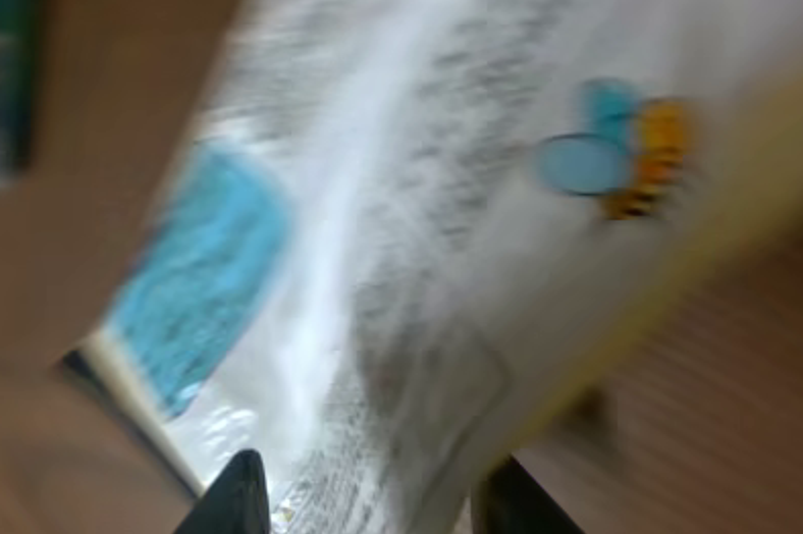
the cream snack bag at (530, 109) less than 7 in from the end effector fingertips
yes
